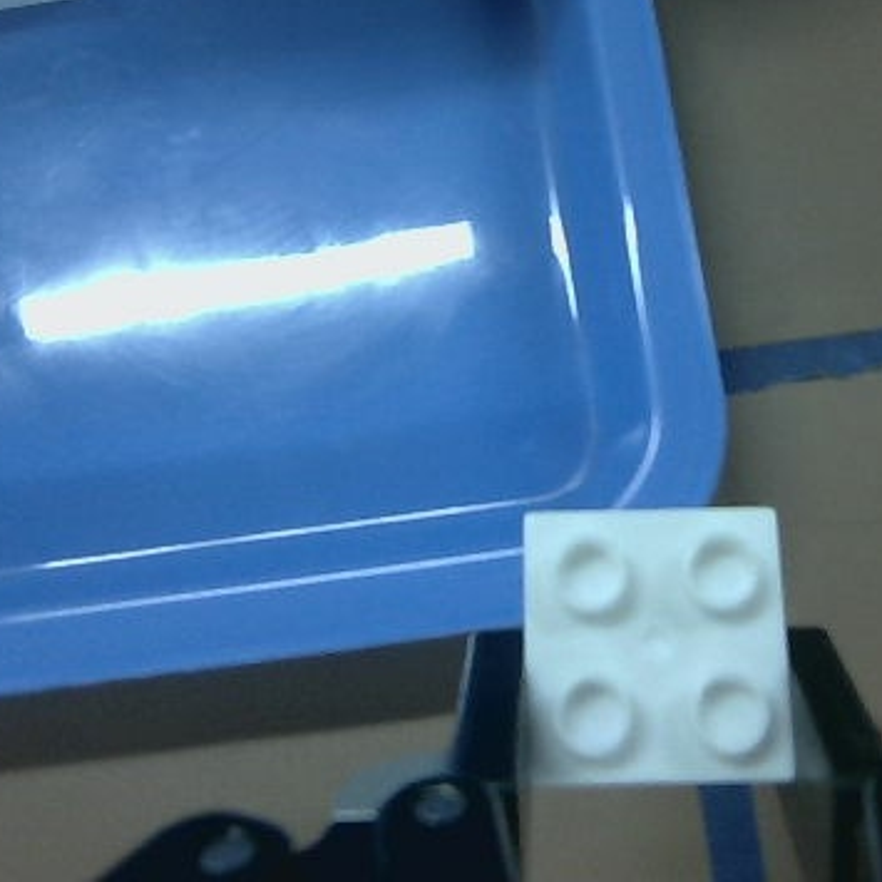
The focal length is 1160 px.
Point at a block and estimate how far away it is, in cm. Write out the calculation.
Pixel: (654, 607)
Edge pixels: (653, 512), (658, 780)
Size in pixels = sqrt((658 - 653)**2 + (780 - 512)**2) = 268 px
True size ~ 3.1 cm
Distance from the camera = focal length * true size / size in pixels = 1160 * 3.1 / 268 = 13.4 cm
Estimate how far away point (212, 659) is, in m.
0.200
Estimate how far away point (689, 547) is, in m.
0.142
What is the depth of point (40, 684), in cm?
19.9
